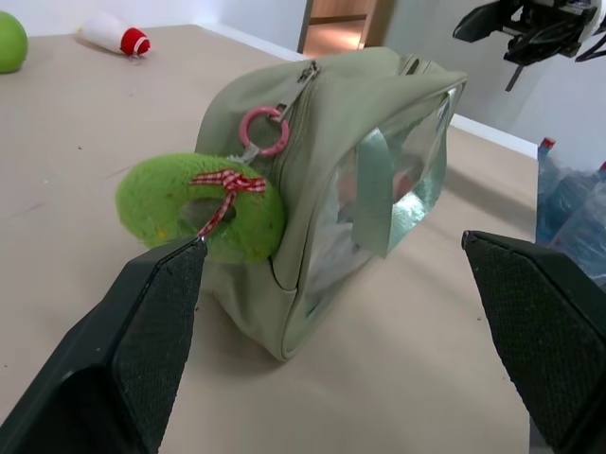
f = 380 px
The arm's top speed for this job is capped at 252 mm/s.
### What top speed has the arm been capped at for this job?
The arm's top speed is capped at 252 mm/s.

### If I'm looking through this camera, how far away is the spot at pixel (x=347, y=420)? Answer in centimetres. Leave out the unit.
21

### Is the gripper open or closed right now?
It is open.

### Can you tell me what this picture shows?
A sage green zippered bag with a clear panel and a fuzzy green charm tied with a red checked ribbon sits on a light tabletop, with dark gripper fingers on either side and a few other items around.

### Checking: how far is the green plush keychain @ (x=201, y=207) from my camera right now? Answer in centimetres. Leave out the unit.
17

